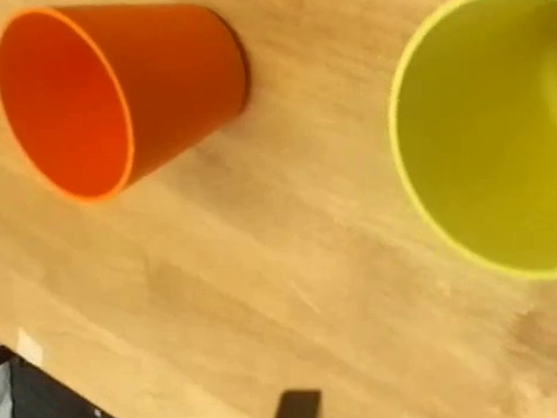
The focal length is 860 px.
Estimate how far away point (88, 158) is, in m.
0.37
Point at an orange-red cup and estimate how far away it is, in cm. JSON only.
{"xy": [119, 75], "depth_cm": 32.4}
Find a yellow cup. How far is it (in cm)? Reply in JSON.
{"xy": [532, 101], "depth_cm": 30.0}
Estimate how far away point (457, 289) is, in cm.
38.0
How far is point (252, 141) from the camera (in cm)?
40.5
